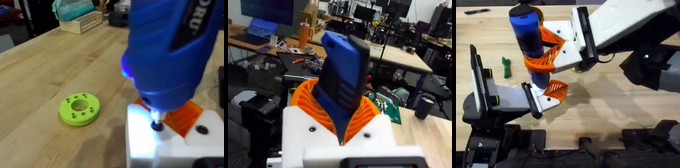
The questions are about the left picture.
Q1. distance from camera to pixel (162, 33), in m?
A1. 0.098 metres

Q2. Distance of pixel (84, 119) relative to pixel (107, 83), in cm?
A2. 15.4 centimetres

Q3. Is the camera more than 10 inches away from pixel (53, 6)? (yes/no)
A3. Yes

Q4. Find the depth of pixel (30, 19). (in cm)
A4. 257.0 centimetres

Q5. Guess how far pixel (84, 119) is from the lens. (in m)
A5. 0.346 metres

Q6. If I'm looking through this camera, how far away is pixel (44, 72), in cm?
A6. 51.5 centimetres

